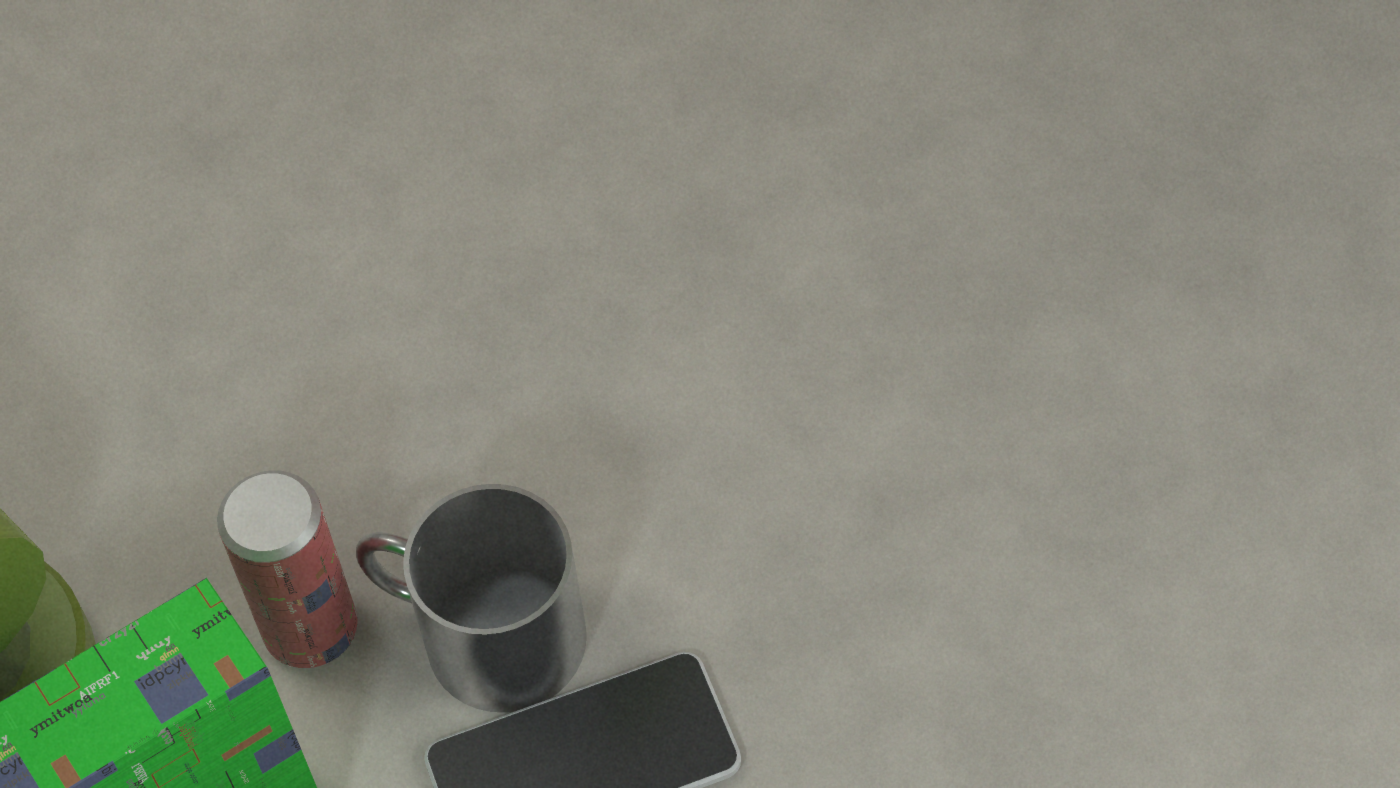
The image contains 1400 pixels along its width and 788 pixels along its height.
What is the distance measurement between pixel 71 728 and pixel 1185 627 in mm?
598

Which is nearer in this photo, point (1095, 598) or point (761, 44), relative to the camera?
point (1095, 598)

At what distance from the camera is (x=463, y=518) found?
4.749ft

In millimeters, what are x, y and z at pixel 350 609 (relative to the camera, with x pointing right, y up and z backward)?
(-189, -117, -1472)

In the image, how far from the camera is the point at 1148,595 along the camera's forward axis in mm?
1486

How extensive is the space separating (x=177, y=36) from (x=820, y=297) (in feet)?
1.480

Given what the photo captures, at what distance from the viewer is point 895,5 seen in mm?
1705

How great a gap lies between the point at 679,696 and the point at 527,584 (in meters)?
0.110

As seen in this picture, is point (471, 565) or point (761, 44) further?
point (761, 44)

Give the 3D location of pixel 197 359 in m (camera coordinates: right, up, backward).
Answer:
(-0.294, 0.020, -1.591)

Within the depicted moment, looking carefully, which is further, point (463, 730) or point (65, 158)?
point (65, 158)

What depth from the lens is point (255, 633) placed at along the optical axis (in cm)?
149.7

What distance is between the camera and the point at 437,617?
1390 millimetres

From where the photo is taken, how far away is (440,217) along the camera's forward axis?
5.367ft

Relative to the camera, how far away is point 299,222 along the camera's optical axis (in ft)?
5.375

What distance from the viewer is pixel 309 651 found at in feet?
4.799

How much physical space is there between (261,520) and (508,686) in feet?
0.533
